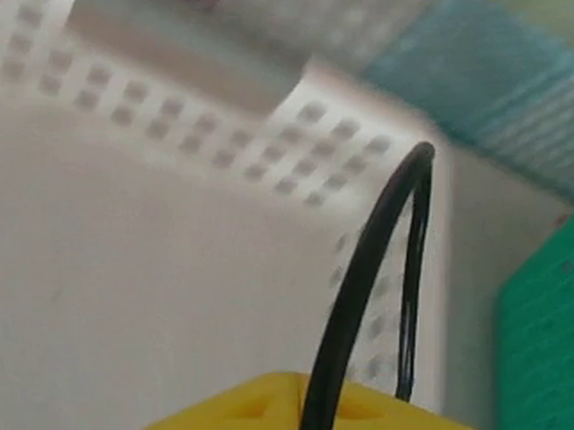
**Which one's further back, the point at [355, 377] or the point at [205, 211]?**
The point at [205, 211]

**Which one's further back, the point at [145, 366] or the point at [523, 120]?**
The point at [523, 120]

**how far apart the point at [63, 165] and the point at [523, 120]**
25.2 cm

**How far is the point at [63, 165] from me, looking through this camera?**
27.1 cm

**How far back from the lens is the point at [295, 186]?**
29.1 cm

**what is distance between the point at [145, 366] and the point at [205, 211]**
6.7 cm

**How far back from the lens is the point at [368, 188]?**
28.6 cm

